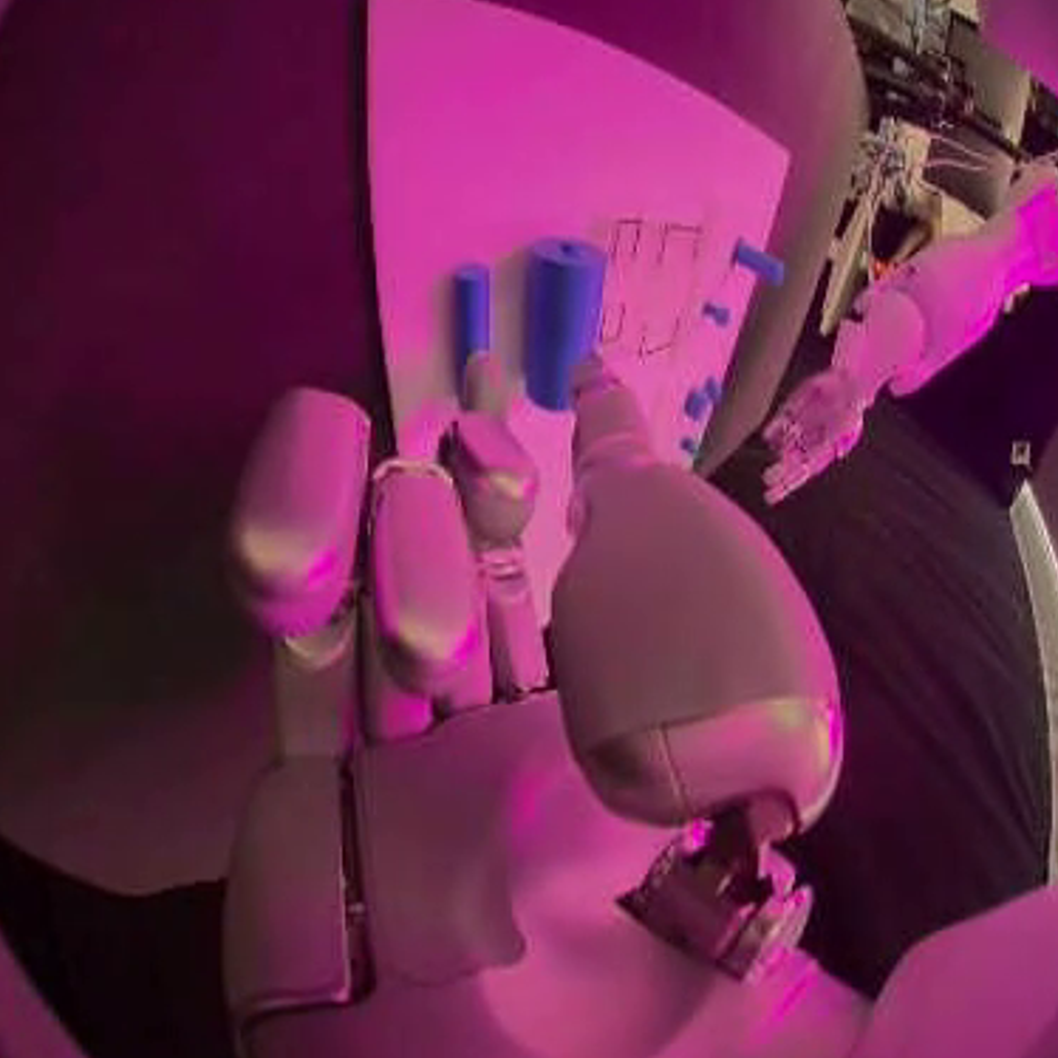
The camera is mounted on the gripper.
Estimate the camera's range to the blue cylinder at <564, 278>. 143mm.
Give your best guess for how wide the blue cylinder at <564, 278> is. 32mm.
